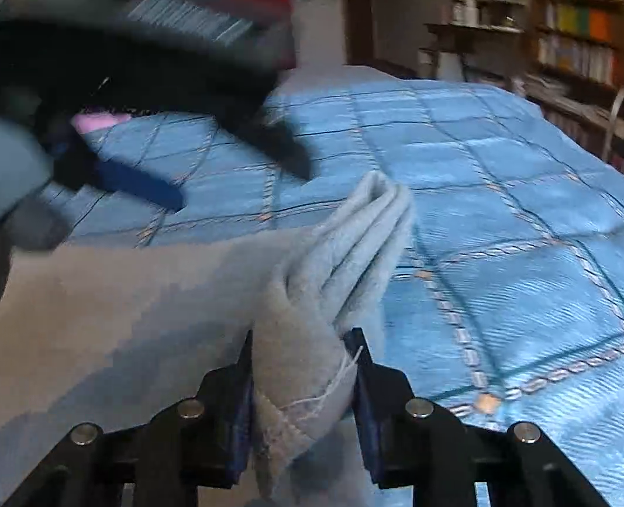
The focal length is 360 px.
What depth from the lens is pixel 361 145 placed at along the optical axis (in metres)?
0.511

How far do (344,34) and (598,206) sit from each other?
12.729 ft

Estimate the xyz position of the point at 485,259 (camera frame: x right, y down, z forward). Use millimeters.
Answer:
(137, 5, 263)

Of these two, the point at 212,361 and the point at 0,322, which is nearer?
the point at 212,361

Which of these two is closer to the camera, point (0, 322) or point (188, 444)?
point (188, 444)

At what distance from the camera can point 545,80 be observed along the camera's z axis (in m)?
1.818

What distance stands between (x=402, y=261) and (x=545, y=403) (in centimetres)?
15.7

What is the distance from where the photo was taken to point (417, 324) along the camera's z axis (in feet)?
0.695

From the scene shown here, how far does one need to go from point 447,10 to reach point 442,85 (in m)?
2.716

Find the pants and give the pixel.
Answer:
[309,330]

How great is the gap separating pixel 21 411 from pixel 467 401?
0.872ft

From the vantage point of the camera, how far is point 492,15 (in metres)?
2.213

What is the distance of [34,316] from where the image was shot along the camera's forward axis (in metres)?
0.236

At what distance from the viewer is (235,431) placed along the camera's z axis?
74 millimetres

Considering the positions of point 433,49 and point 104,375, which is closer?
point 104,375

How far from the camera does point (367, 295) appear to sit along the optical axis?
0.152 metres

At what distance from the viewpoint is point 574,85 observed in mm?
1650

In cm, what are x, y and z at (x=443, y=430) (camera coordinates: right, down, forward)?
(2.9, 3.9, 6.9)
